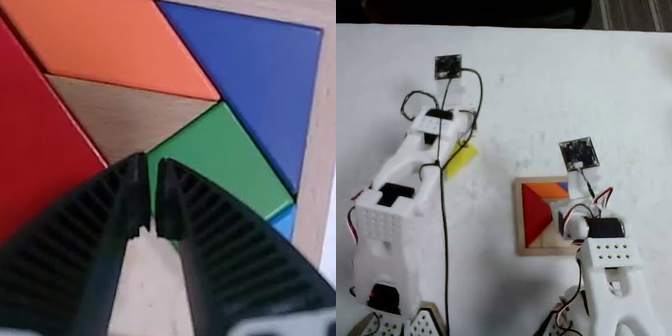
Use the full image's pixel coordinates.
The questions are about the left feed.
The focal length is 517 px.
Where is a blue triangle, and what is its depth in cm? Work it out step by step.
Position in the image: (262, 73)
Edge pixels: (224, 100), (321, 31)
Span in the image = √((321 − 224)² + (100 − 31)²) = 119 px
Physical span ≈ 3.3 cm
Distance = focal length × physical span / span in the image = 517 × 3.3 / 119 = 14.3 cm
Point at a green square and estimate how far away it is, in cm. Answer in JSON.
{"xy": [222, 164], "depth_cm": 14.3}
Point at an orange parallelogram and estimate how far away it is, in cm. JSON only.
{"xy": [90, 33], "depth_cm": 14.3}
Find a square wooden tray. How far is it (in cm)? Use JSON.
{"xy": [330, 126], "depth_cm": 14.4}
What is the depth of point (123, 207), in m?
0.115
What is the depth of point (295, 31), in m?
0.144
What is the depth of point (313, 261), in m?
0.144
